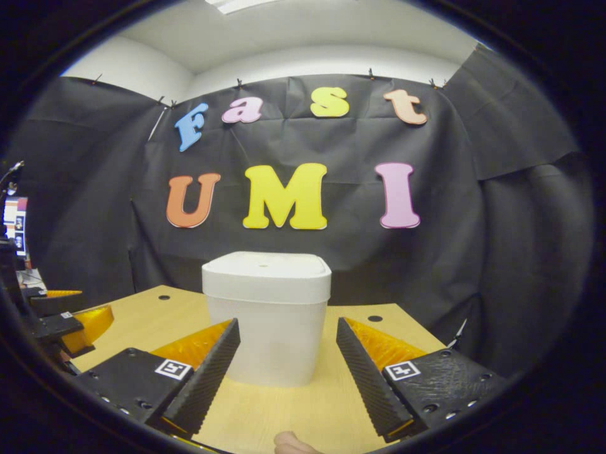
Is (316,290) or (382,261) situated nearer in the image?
(316,290)

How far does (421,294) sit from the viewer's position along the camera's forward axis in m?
0.70

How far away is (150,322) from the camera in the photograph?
45.1 cm

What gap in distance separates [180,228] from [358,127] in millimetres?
1004

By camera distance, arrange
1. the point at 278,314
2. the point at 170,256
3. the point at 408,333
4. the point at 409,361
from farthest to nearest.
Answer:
the point at 170,256 → the point at 408,333 → the point at 278,314 → the point at 409,361

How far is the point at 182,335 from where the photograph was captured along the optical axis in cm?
43.5

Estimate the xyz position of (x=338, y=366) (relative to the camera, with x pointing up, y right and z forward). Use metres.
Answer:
(-0.385, 0.094, 0.375)

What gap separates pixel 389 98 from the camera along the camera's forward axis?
2.482ft

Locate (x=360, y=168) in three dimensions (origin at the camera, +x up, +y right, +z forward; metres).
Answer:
(0.280, 0.240, 0.789)

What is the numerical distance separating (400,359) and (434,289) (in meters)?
0.82

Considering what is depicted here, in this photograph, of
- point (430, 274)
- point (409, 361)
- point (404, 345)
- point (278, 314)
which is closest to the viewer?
point (409, 361)

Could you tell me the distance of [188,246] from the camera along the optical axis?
84.1 cm

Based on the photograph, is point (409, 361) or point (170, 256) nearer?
point (409, 361)

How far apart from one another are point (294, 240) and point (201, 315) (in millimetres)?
494

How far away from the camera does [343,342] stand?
0.12m

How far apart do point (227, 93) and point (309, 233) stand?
1.11m

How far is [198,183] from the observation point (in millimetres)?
872

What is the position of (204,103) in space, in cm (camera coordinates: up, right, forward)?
(91.0, -61.0, 94.6)

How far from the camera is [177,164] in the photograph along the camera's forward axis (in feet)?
2.96

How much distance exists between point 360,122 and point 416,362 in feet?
3.26

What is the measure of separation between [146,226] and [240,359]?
972mm

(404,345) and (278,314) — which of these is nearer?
(404,345)

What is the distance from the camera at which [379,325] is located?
22.94 inches
